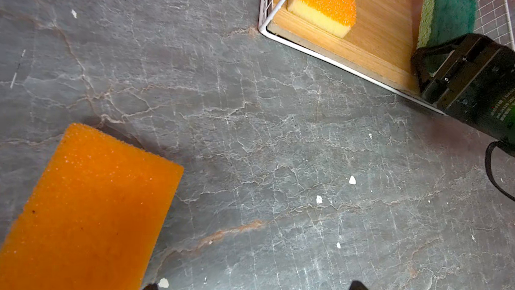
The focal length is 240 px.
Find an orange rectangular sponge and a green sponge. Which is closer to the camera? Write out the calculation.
Orange rectangular sponge: at (63, 278), depth ≈ 12.2 cm
Green sponge: at (448, 11), depth ≈ 29.9 cm
Comparison: 12.2 < 29.9
Closer to the camera: orange rectangular sponge
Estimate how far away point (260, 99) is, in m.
0.218
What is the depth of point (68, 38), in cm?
16.2
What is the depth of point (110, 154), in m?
0.141
